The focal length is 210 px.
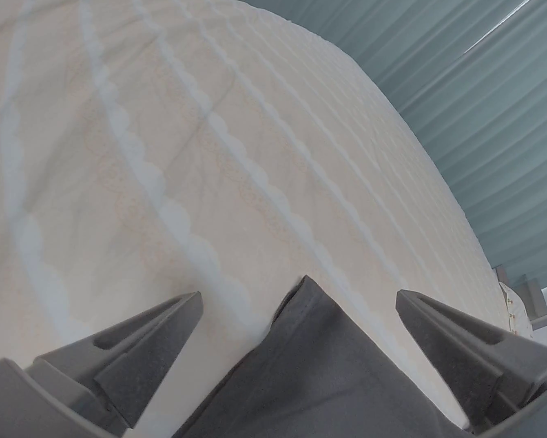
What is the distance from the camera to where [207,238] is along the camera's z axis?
126 mm

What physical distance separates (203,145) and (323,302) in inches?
5.66

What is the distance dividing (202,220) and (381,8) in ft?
5.020

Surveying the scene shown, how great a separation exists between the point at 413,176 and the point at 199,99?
48.2cm

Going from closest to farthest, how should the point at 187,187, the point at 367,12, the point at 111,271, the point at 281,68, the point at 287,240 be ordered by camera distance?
1. the point at 111,271
2. the point at 187,187
3. the point at 287,240
4. the point at 281,68
5. the point at 367,12

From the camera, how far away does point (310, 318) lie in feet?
0.434

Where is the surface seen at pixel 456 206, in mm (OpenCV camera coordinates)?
(766, -30, 695)

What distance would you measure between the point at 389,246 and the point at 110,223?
10.47 inches

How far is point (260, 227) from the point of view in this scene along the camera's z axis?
15.0cm

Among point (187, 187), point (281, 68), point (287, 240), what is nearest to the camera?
point (187, 187)

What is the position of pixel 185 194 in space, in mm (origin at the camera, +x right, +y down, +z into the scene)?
(-55, -15, 129)

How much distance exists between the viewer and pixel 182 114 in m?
0.149

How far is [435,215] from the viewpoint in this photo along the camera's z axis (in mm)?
421

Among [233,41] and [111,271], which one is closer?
[111,271]

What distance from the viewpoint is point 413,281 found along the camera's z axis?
0.234 meters

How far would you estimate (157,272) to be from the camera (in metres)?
0.104

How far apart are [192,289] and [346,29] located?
156.9 cm

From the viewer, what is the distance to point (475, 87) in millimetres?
682

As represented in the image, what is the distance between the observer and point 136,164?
117 mm

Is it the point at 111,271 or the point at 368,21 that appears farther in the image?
the point at 368,21

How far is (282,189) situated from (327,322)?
0.354 ft

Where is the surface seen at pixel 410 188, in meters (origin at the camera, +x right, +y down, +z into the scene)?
(0.282, -0.058, 0.378)

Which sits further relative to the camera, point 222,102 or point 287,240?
point 222,102
